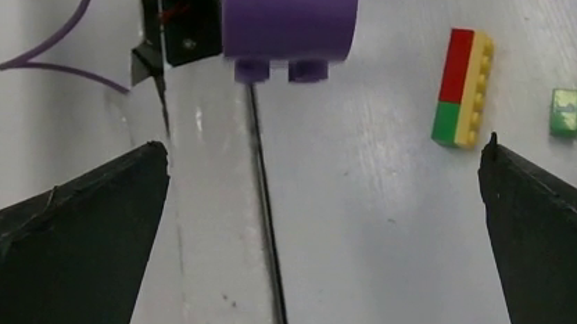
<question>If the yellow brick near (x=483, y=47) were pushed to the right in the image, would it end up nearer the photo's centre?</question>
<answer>No</answer>
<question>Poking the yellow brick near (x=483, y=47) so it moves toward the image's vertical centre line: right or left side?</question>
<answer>Right</answer>
